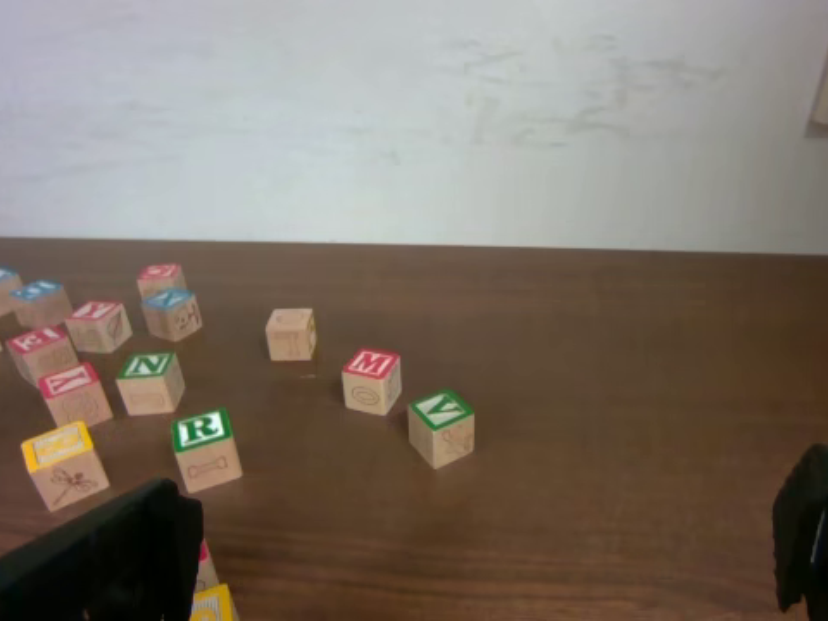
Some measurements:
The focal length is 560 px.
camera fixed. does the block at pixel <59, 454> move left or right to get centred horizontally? Right
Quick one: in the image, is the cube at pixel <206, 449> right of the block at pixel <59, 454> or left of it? Right
